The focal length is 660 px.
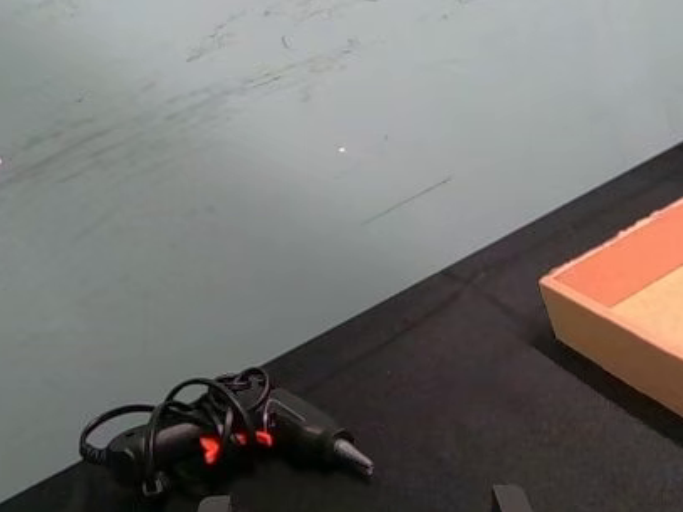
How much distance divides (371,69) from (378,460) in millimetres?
479

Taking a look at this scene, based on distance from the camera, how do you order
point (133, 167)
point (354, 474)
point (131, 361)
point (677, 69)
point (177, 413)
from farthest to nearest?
point (677, 69) → point (131, 361) → point (133, 167) → point (177, 413) → point (354, 474)

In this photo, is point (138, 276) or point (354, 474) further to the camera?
point (138, 276)

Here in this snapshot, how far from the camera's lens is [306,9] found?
668 mm

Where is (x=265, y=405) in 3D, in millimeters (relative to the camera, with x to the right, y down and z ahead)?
(-42, 82, 366)

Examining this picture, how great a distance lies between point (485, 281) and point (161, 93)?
382mm

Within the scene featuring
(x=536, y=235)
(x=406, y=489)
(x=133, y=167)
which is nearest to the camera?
(x=406, y=489)

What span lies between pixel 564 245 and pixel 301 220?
34.3cm

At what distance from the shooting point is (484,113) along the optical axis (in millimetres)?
764

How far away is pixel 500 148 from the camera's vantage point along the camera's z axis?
787 millimetres

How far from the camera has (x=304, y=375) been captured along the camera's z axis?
42.9cm

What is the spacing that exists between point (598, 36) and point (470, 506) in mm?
663

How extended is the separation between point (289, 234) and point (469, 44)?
29.0 cm

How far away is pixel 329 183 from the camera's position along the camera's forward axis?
0.730 metres

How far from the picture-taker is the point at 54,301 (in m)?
0.675

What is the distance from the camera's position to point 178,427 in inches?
14.07

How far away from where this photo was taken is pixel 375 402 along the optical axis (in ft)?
1.244

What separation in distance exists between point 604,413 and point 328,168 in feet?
1.535

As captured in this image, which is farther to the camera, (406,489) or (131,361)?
(131,361)

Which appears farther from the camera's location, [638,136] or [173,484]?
[638,136]

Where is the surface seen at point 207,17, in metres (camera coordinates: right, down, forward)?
(-0.131, -0.232, 0.642)

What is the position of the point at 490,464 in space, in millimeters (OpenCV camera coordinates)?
(69, 97, 308)

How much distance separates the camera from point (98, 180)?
0.654 metres
